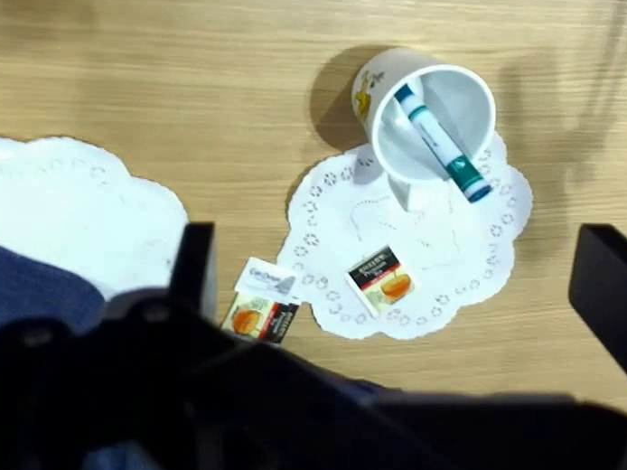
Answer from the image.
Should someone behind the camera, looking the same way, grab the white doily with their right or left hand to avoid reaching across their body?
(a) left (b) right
b

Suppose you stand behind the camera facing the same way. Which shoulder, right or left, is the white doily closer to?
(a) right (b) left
a

